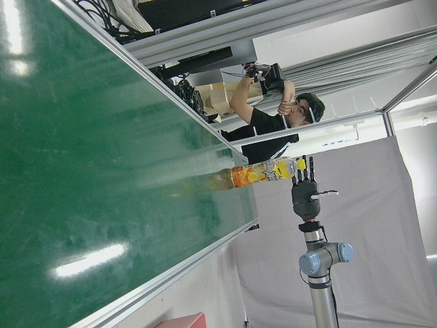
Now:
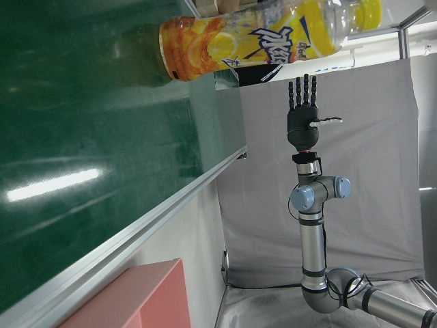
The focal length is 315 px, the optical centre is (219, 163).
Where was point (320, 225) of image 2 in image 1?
[328, 288]
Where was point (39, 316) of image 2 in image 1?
[145, 296]
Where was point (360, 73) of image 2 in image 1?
[354, 150]
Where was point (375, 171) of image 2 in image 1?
[381, 237]
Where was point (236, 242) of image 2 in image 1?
[256, 311]
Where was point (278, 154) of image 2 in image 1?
[289, 224]
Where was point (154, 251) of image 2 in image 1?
[181, 310]
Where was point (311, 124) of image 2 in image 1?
[312, 197]
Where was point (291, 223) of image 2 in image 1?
[305, 290]
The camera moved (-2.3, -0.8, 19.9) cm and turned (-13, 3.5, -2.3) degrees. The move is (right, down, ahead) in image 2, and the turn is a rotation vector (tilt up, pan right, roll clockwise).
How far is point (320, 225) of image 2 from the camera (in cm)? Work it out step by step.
In image 1: (328, 288)
Lens distortion: small
Without the rotation = (328, 288) rotated by (13, -3.5, 2.3) degrees = (298, 213)
Parallax in x = 298 - 320 = -22 px
Pixels from centre = 298 - 219 = 79 px
Depth = (focal length * move right - pixels from centre * move ahead) / parallax = (315 * (-2.3) - 79 * 19.9) / (-22) = (-724.5 - 1572.1) / (-22) = -2296.6 / (-22) = 104.4 cm
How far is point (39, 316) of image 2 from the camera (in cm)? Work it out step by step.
In image 1: (145, 296)
Lens distortion: small
Without the rotation = (145, 296) rotated by (13, -3.5, 2.3) degrees = (126, 216)
Parallax in y = 216 - 316 = -100 px
Pixels from centre = 216 - 163 = 53 px
Depth = (focal length * move down - pixels from centre * move ahead) / parallax = (315 * (-0.8) - 53 * 19.9) / (-100) = (-252 - 1054.7) / (-100) = -1306.7 / (-100) = 13.1 cm
